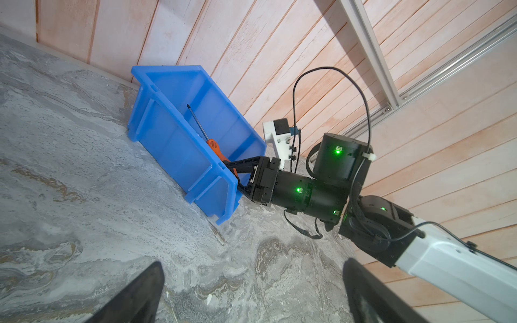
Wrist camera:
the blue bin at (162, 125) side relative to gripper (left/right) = left
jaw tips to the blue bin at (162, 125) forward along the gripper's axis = 205 mm
